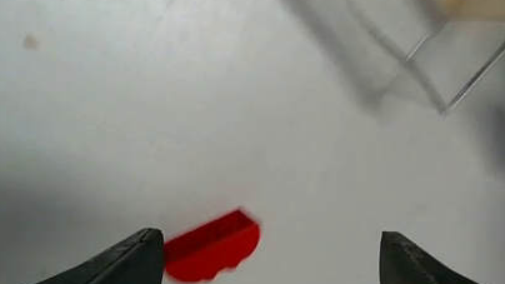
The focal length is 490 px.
Looking down the gripper's axis, the fingertips are behind the red lego at pixel 211,247 by 3 in.
For alignment with the red lego at pixel 211,247, the direction of travel is left.
